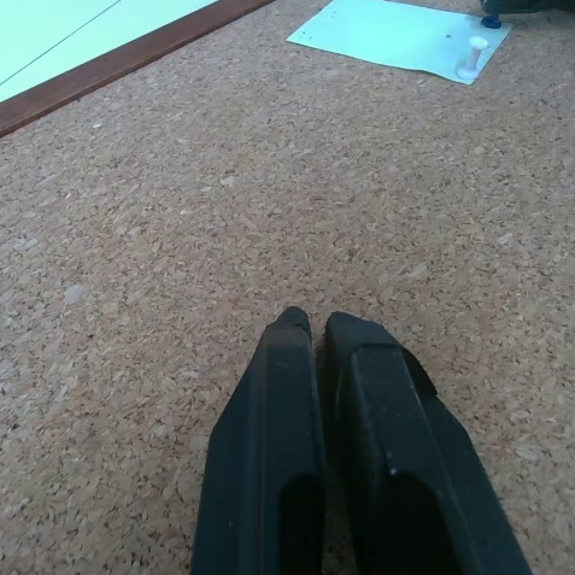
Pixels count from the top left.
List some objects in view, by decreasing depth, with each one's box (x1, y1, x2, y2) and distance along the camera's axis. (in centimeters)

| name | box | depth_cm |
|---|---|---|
| blue push pin | [481, 14, 501, 29] | 18.3 |
| white push pin | [457, 36, 488, 81] | 16.4 |

